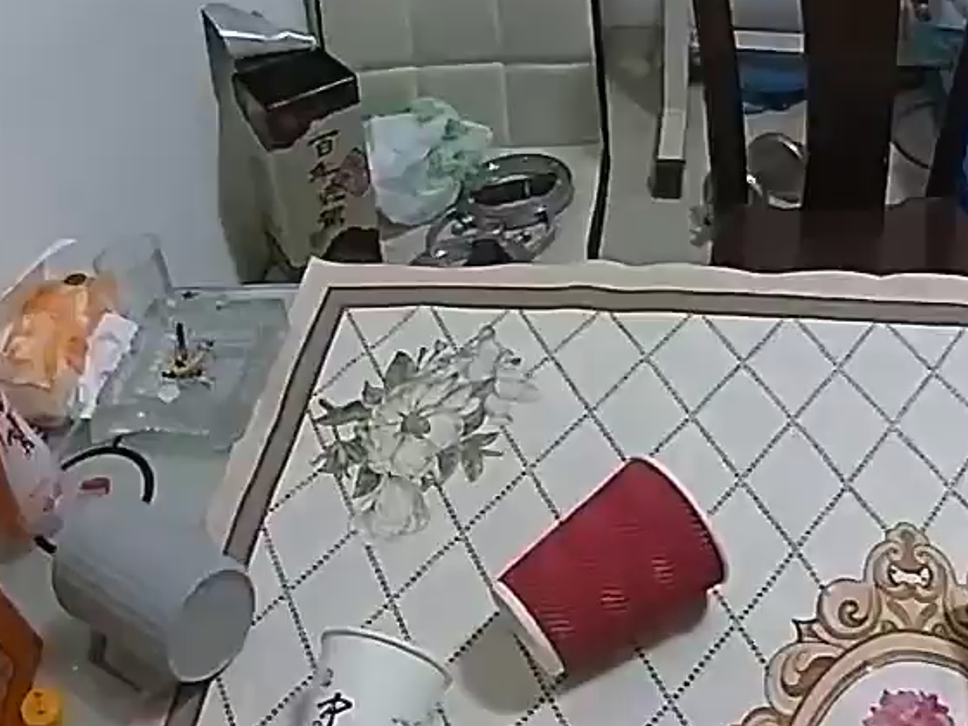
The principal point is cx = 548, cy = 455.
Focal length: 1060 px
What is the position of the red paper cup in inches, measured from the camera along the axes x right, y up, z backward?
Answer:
(1.3, -2.0, -21.2)
